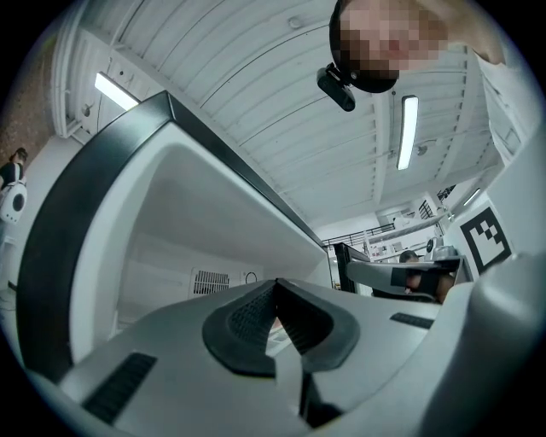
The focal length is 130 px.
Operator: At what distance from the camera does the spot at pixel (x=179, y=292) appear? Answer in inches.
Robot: Roughly 7.3in from the viewpoint.
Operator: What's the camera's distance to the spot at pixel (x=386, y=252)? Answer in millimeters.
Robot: Looks like 1973mm.
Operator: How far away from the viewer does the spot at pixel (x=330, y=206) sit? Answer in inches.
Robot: It's 126.0in away.
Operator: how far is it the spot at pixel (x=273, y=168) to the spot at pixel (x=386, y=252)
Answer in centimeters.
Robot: Estimated: 263.5cm.
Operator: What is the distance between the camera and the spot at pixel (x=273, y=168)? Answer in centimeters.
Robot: 212.6cm or so.
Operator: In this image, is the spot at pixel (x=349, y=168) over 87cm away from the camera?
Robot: Yes.
